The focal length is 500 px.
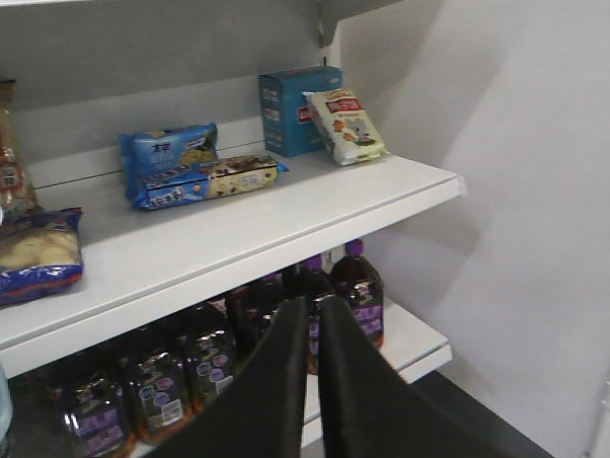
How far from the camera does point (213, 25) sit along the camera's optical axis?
851 mm

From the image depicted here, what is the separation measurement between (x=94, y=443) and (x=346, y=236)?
419mm

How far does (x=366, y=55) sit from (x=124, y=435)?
0.860 m

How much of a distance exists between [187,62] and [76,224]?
1.172 ft

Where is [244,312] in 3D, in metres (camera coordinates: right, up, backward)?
(-0.091, -0.126, -0.761)

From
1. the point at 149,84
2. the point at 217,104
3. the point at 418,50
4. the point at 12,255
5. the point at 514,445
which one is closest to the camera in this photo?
the point at 12,255

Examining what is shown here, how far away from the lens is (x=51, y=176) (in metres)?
0.777

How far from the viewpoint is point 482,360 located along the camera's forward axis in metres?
1.102

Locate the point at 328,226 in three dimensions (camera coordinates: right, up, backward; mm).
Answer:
(31, 3, -657)

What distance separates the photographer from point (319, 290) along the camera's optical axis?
788 millimetres

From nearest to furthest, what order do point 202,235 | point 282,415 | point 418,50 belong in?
point 282,415 → point 202,235 → point 418,50

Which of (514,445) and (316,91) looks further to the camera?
(514,445)

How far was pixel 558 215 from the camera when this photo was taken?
0.858 meters

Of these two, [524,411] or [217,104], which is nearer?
[217,104]

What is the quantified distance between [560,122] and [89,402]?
0.802m

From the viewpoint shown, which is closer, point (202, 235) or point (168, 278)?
point (168, 278)

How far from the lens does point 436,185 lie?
0.773 meters

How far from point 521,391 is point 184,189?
79.3 cm

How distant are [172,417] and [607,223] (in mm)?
722

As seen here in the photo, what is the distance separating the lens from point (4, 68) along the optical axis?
27.31 inches

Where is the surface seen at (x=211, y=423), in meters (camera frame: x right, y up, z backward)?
(-0.013, -0.027, -0.070)

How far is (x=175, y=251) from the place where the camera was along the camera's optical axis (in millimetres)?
603

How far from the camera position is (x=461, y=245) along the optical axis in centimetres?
105.9
